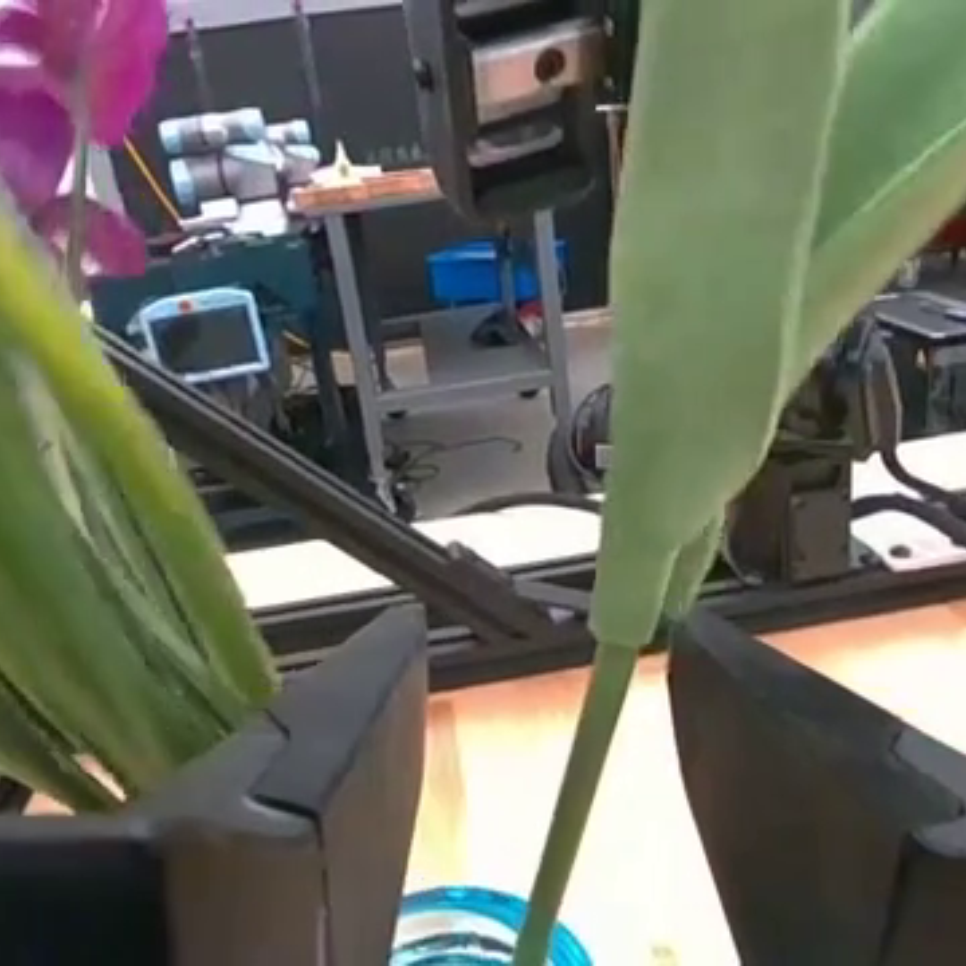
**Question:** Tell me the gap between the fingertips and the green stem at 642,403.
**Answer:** about 4 cm

